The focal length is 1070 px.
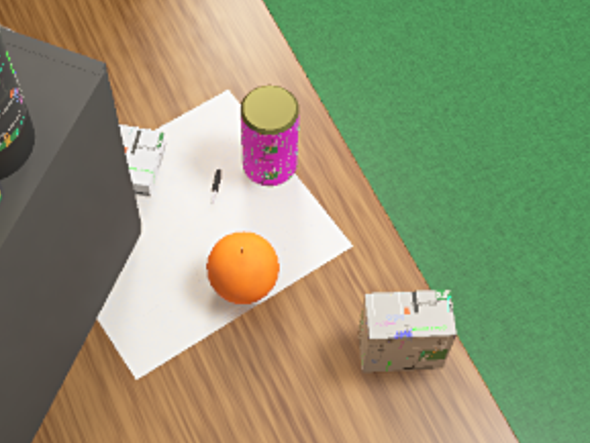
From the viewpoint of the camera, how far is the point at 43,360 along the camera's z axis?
1074 millimetres

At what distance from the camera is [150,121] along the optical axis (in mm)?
1319

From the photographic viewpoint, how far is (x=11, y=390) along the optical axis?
101.6cm

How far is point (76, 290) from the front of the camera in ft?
3.60

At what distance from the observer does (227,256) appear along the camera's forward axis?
1153 millimetres

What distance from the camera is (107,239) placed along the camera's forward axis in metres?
1.13

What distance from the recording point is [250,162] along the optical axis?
124.2cm

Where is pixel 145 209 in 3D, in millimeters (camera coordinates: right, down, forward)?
(-178, -14, 1261)

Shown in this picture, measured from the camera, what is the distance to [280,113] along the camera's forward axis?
3.878 feet

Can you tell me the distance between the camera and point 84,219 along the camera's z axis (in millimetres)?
1047
